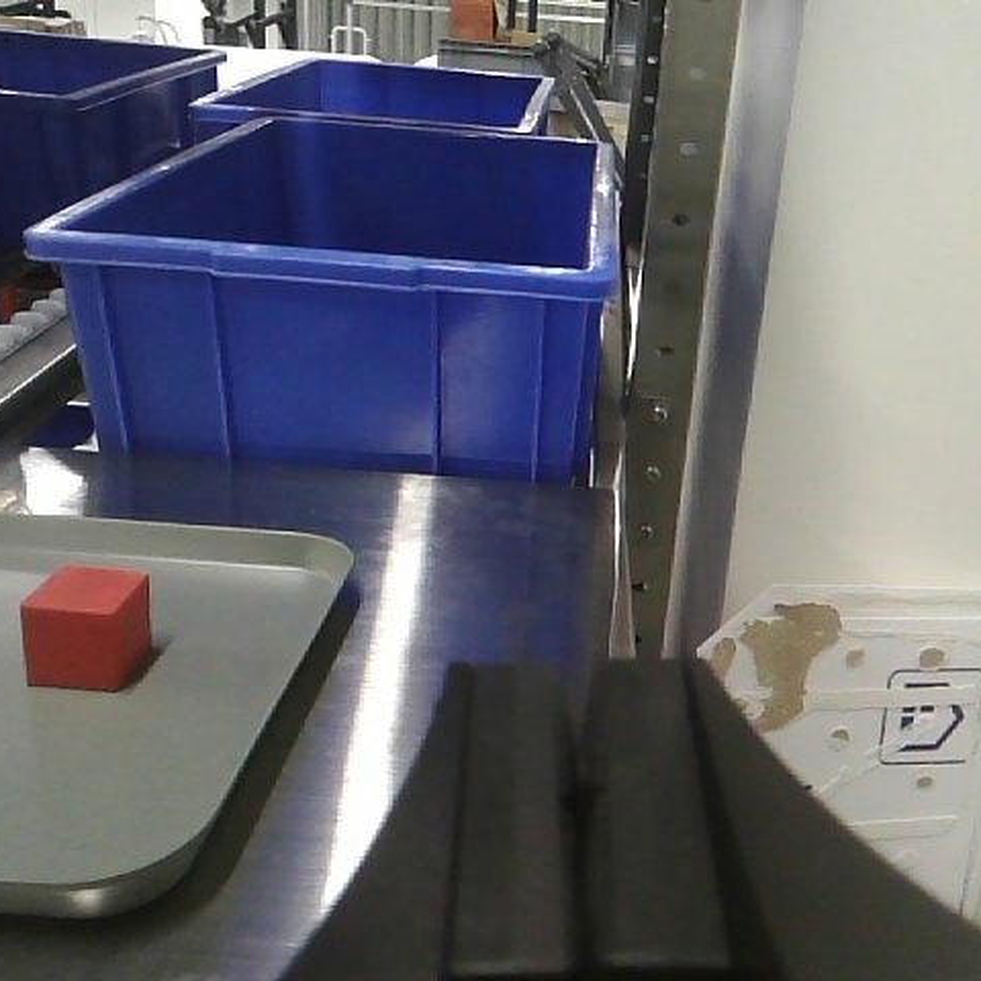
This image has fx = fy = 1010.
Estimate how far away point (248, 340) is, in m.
0.616
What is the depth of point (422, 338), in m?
0.611
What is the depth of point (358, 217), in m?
1.003
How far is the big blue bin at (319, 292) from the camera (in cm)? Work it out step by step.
Real size: about 31.6 cm
Edges: (63, 274), (599, 312)
Size in pixels = sqrt((599 - 63)^2 + (312 - 274)^2) = 537 px
Distance from the camera = focal length * real size / size in pixels = 1010 * 31.6 / 537 = 59.4 cm
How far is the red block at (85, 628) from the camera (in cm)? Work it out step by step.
Real size: about 4.6 cm
Edges: (85, 567), (85, 687)
Size in pixels = 687 - 567 = 120 px
Distance from the camera = focal length * real size / size in pixels = 1010 * 4.6 / 120 = 38.7 cm
